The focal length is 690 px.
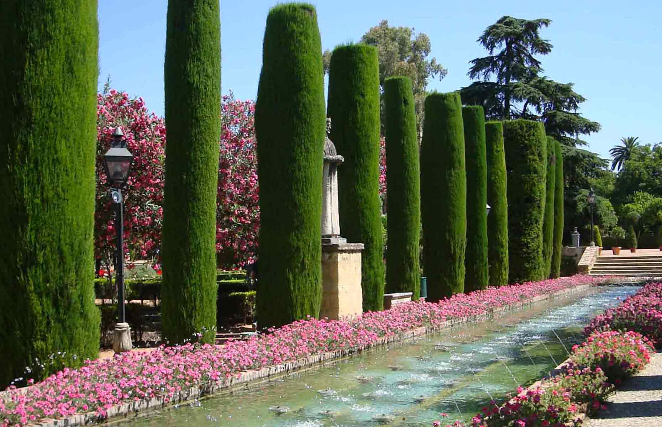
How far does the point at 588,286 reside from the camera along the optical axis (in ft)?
96.8

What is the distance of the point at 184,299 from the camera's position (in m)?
10.3

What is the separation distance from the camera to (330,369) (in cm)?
1011

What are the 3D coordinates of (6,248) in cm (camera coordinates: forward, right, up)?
(793, -373, -40)

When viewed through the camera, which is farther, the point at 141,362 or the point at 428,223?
the point at 428,223

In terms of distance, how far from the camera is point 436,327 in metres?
14.7

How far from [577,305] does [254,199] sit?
34.8 feet

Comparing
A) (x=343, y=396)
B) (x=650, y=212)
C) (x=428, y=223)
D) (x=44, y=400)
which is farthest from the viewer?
(x=650, y=212)

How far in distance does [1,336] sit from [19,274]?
2.40 feet

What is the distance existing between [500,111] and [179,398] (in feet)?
121

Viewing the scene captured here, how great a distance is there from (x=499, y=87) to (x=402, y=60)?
267 inches

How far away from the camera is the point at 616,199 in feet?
205

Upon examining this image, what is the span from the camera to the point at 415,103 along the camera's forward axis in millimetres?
42312

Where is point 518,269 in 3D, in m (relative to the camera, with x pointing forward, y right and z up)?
(25.19, 6.82, -2.03)

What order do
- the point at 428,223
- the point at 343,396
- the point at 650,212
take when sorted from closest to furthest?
the point at 343,396, the point at 428,223, the point at 650,212

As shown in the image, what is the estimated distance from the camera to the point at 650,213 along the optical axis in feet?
172

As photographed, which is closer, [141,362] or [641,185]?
[141,362]

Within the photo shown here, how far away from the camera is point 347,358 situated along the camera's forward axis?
11070mm

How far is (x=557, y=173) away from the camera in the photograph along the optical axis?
107ft

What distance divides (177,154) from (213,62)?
1.66 meters

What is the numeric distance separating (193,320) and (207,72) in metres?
3.91

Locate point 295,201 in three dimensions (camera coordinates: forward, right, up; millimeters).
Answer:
(12430, -638, 221)
